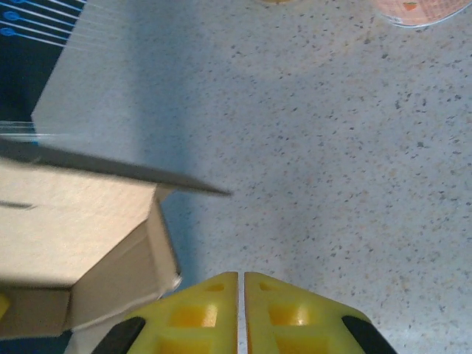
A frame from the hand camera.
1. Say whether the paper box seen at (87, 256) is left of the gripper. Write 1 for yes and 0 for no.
1
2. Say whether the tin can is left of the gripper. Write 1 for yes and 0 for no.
0
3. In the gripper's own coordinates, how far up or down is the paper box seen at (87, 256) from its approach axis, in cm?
5.7 centimetres down
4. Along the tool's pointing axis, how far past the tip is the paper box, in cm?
7.9 centimetres
